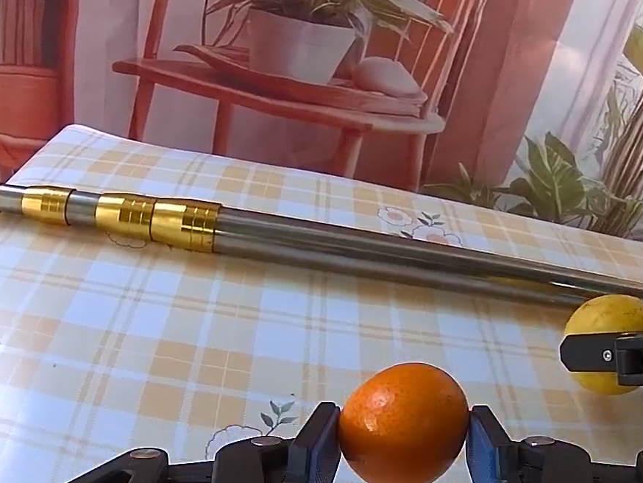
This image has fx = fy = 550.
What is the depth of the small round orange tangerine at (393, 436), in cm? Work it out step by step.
Actual size ≈ 3.4 cm
Endpoints: (357, 473), (452, 379)
Size in the image = sqrt((452 - 357)^2 + (473 - 379)^2) = 134 px
Distance from the camera = focal length * actual size / size in the image = 550 * 3.4 / 134 = 14.0 cm
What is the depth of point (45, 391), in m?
0.215
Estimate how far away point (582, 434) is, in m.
0.286
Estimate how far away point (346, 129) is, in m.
0.730
